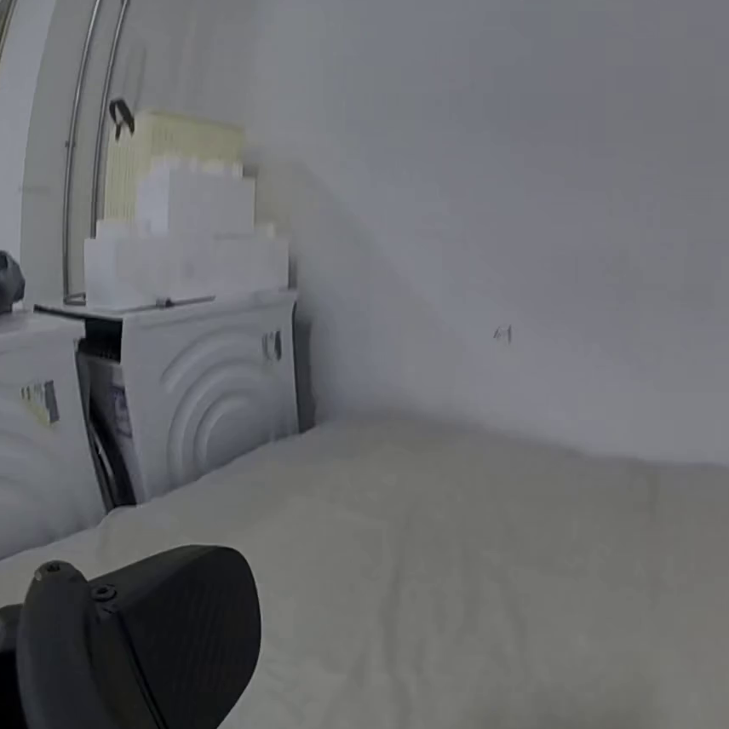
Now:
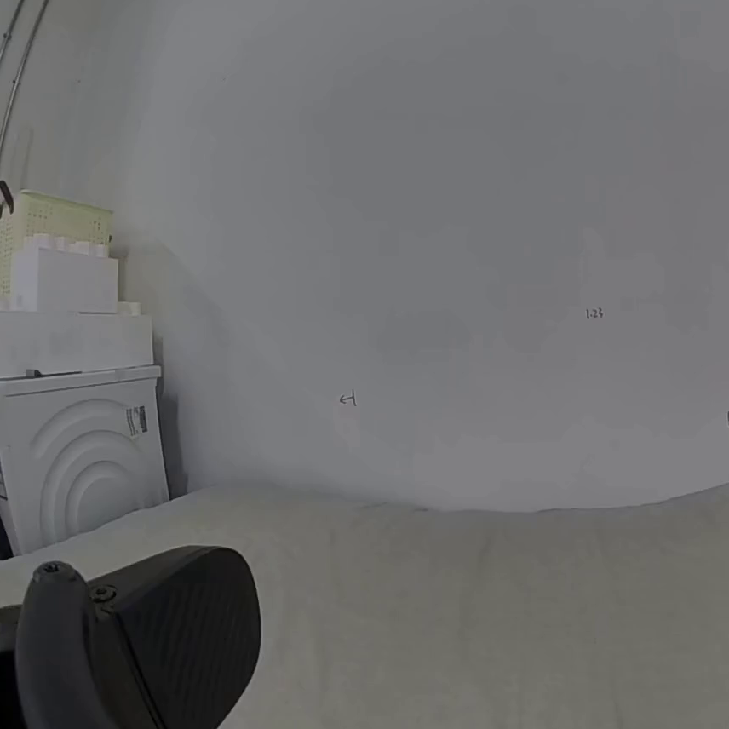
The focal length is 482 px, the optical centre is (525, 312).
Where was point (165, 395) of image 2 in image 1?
[300, 320]
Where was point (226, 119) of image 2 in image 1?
[371, 35]
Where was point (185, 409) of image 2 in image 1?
[321, 333]
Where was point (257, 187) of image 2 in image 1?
[410, 108]
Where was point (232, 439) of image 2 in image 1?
[372, 366]
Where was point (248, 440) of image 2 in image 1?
[389, 368]
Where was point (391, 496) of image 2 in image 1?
[539, 434]
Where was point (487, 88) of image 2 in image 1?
[668, 22]
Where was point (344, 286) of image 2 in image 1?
[508, 217]
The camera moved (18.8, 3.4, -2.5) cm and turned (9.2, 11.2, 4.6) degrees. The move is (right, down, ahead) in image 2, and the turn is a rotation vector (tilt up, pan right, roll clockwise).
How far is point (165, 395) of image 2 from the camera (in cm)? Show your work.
Same point in image 1: (300, 320)
Lens distortion: too large to triangulate
Depth by eye: about 124.7 cm
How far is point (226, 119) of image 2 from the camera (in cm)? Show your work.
Same point in image 1: (371, 35)
Lens distortion: too large to triangulate
Depth by eye: about 125.8 cm
